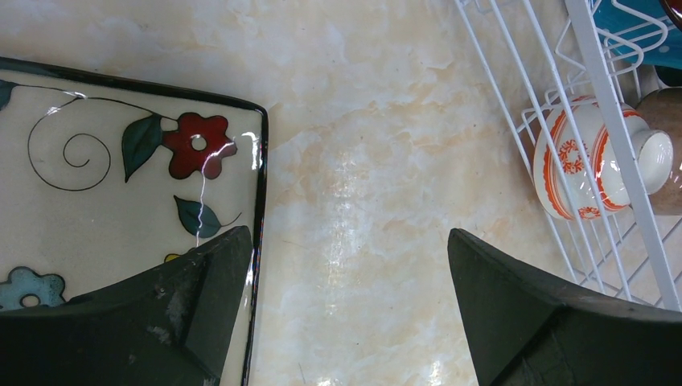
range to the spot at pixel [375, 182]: 269 mm
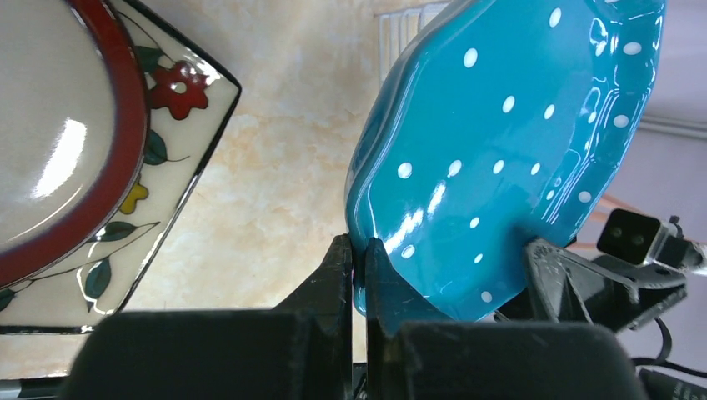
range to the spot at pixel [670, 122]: 825 mm
